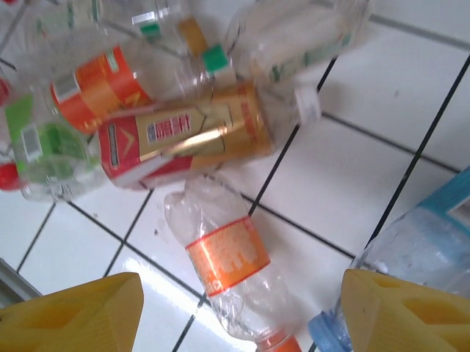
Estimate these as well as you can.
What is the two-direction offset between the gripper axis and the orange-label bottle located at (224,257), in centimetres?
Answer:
Left 1.0 centimetres, down 7.0 centimetres.
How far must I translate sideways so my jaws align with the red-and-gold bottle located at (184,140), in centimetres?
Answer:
Left 4.1 centimetres.
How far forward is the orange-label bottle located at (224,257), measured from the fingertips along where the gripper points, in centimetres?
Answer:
Around 9.2 centimetres.
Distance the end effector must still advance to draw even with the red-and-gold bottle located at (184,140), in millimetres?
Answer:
Around 143 millimetres.
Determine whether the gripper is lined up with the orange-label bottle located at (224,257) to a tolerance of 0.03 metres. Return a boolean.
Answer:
False
